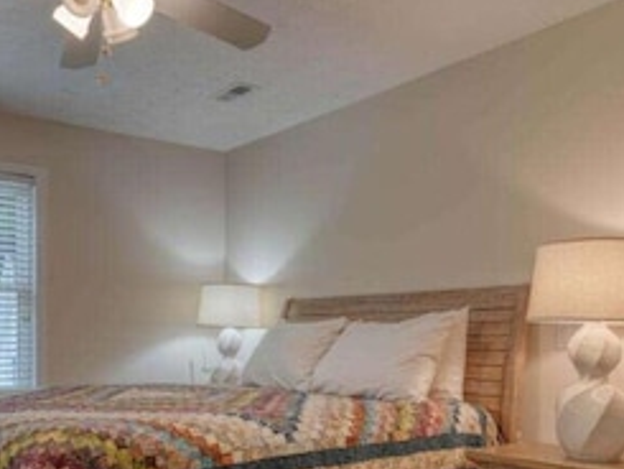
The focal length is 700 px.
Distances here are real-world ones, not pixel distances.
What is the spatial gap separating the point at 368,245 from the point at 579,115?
129cm

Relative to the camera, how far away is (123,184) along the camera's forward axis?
15.4 feet

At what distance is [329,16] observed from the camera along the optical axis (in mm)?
3232

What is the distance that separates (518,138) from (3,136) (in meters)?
2.88

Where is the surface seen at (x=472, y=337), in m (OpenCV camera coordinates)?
(0.73, 0.50, 3.41)

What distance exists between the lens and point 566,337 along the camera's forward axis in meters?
3.18

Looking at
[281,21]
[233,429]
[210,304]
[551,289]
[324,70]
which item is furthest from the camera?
[210,304]

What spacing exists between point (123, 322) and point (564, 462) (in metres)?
2.97

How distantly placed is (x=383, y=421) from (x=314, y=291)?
181cm

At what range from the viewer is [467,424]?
9.71 ft

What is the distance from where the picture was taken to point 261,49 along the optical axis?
3536 mm

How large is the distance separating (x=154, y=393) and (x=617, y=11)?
2454mm

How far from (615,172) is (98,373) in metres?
3.10

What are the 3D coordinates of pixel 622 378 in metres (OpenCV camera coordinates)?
(1.21, 0.60, 2.98)

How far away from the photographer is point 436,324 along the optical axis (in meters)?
3.27

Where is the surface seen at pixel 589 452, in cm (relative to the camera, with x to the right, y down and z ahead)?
(95, 77, 253)

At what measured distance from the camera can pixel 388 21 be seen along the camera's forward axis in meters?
3.31

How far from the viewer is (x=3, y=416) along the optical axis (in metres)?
2.22

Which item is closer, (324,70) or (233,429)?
(233,429)

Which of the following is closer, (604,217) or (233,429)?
(233,429)

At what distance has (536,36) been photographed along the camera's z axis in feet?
11.5

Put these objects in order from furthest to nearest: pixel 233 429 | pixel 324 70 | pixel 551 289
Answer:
pixel 324 70
pixel 551 289
pixel 233 429

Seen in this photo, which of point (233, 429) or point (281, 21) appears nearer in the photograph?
point (233, 429)
